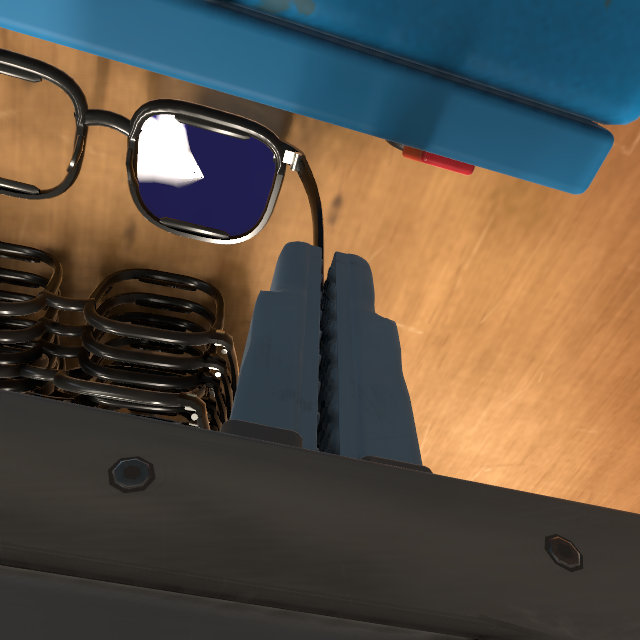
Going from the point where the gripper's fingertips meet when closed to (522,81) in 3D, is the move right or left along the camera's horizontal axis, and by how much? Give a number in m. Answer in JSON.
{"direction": "right", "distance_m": 0.046}

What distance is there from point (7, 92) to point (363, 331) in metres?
0.189

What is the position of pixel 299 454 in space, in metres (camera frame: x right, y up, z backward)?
(-0.002, -0.016, -0.066)

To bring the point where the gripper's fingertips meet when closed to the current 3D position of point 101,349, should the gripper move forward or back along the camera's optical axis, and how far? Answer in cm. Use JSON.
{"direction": "forward", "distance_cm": 7.4}

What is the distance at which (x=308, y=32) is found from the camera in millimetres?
119

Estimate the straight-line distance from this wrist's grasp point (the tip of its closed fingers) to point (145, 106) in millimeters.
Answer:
95

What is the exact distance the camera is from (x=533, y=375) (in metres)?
0.310

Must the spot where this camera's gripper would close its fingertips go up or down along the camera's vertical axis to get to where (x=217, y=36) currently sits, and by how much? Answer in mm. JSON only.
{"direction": "up", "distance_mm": 48}

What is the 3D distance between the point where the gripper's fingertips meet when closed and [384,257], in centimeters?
11.7

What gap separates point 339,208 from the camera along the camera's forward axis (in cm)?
24.8

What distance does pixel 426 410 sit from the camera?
322mm

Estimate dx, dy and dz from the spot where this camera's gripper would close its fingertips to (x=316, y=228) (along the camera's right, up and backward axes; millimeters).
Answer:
(-1, 17, -18)

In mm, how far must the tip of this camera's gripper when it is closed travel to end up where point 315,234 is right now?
23

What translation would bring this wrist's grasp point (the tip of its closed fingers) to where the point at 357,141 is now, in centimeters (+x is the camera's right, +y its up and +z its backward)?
(1.6, 6.4, -7.9)

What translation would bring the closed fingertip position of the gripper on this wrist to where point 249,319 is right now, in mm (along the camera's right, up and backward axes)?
(-36, -11, -127)

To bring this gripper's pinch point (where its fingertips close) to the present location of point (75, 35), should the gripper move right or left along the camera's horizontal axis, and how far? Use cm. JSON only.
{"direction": "left", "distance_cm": 5.1}

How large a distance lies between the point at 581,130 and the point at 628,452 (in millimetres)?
291

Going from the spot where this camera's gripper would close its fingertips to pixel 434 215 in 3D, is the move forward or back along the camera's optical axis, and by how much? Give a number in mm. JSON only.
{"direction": "forward", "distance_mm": 100}

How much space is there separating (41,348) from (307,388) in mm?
183

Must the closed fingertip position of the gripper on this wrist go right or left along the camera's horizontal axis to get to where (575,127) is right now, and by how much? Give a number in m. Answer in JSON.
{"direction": "right", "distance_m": 0.061}
